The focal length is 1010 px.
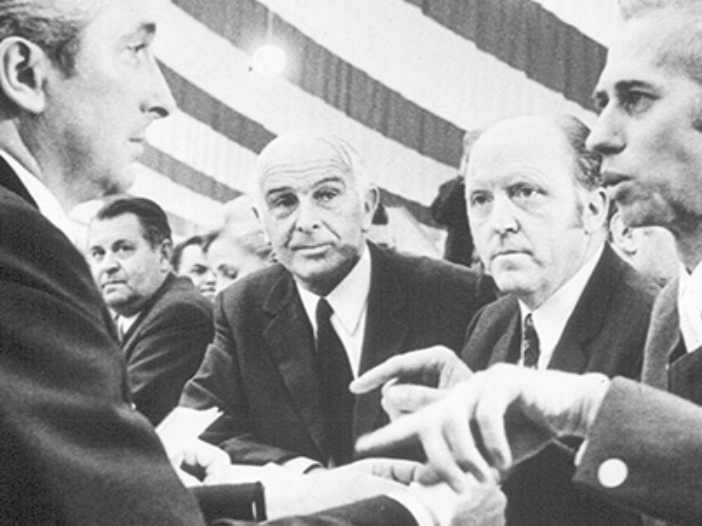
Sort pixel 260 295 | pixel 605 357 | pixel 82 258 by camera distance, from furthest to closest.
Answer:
pixel 260 295 → pixel 605 357 → pixel 82 258

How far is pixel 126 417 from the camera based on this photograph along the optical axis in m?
0.84

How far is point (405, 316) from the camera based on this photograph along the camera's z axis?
1.44 meters

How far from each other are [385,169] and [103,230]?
0.51 m

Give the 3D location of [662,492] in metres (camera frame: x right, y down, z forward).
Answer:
(0.30, 0.22, 0.94)

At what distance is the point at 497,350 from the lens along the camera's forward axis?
1365 millimetres

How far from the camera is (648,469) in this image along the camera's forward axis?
37.0 inches

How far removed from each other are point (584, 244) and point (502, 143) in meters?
0.18

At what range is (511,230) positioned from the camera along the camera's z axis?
1389mm

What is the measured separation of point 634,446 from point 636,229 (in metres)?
0.42

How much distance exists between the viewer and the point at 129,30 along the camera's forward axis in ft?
3.69

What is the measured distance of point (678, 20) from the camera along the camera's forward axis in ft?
4.01

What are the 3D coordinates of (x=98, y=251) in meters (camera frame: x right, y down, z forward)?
(-0.43, -0.02, 1.73)

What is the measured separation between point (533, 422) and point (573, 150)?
487mm

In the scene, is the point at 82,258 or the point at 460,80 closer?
the point at 82,258

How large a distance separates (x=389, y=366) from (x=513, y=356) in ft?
0.66

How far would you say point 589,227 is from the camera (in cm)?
136

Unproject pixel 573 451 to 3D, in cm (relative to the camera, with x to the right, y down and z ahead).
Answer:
(27, 23, 123)

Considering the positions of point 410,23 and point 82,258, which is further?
point 410,23

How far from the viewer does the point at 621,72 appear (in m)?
1.26

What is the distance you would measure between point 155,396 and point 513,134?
26.6 inches

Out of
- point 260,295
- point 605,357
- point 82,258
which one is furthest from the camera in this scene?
point 260,295
